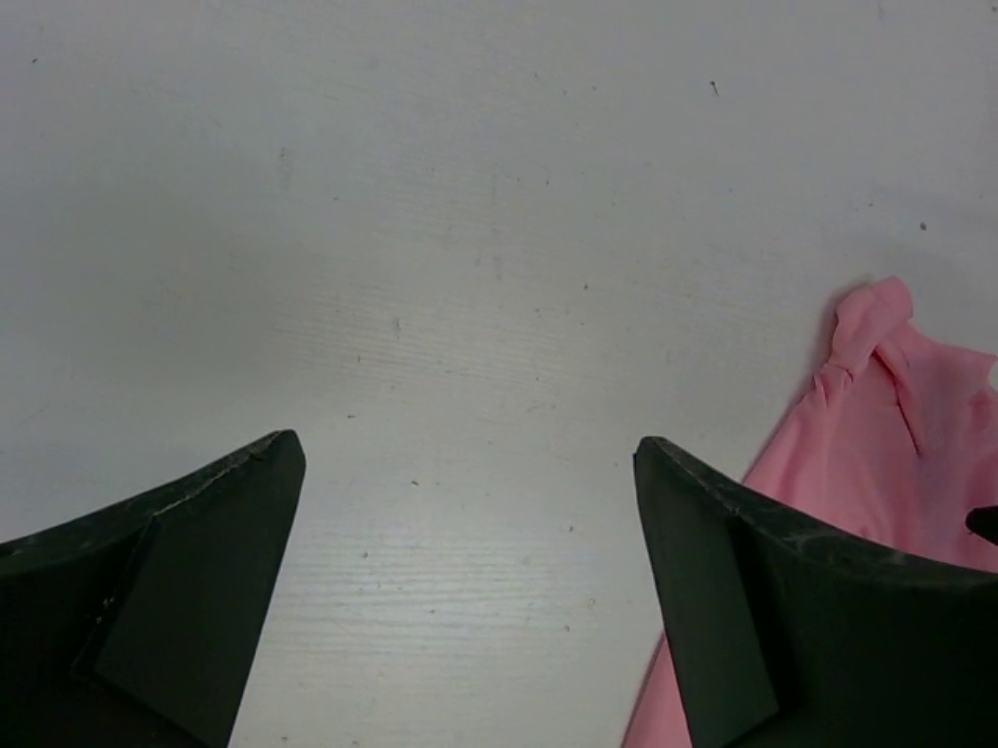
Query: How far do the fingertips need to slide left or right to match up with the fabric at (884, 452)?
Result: 28.6 centimetres right, roughly.
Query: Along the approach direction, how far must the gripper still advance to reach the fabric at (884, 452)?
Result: 15.2 centimetres from the fingertips.
